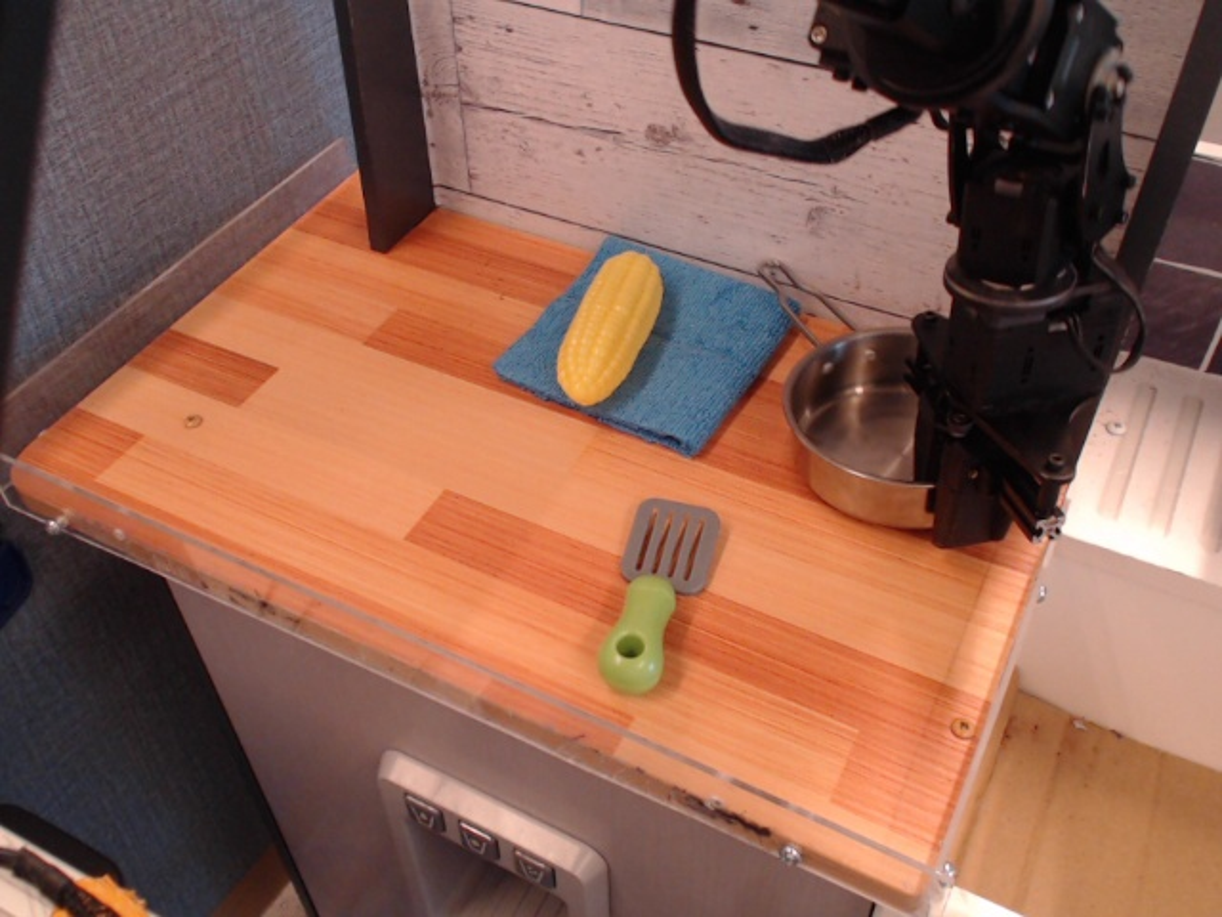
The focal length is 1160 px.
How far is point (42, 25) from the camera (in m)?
0.125
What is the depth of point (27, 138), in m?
0.130
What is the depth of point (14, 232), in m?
0.134
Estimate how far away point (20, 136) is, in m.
0.129
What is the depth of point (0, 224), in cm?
13.3
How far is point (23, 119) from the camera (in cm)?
12.9
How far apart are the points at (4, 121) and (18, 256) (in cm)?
1.6
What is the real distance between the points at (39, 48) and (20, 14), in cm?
0.4
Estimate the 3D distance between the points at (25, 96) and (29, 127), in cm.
0.3
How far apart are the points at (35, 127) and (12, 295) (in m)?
0.020
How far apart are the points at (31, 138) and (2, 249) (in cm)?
1.3
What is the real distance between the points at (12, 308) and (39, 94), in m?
0.026
